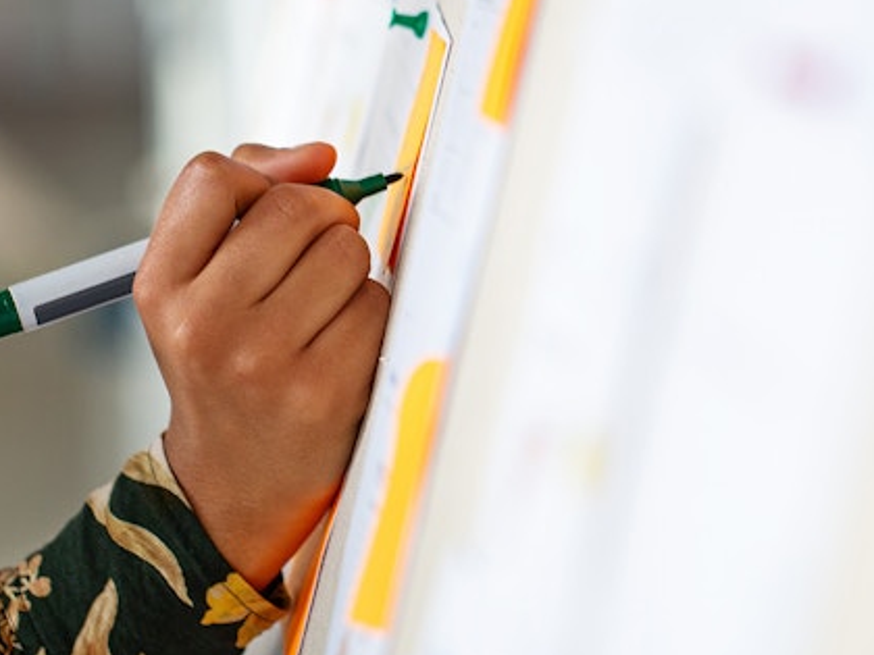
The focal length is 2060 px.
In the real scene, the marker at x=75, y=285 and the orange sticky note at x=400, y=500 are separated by 0.188 m, point to point.
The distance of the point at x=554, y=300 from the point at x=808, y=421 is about 0.064 m.
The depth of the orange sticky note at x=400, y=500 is 0.463 m.
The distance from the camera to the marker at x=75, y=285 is 0.616 m.
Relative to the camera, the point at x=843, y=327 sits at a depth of 0.358 m.
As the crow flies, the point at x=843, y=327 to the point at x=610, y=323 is 0.051 m.
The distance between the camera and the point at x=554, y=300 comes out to 0.405 m.
